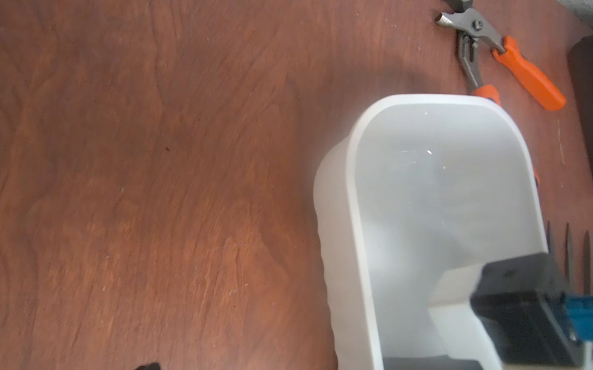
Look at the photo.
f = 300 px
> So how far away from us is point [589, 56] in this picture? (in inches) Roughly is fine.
About 16 in.
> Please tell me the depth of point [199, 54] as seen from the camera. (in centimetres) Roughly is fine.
Maybe 21 cm.
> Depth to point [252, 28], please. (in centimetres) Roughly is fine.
About 22 cm from the camera.
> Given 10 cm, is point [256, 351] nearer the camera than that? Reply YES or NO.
NO
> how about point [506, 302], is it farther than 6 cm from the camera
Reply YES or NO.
YES
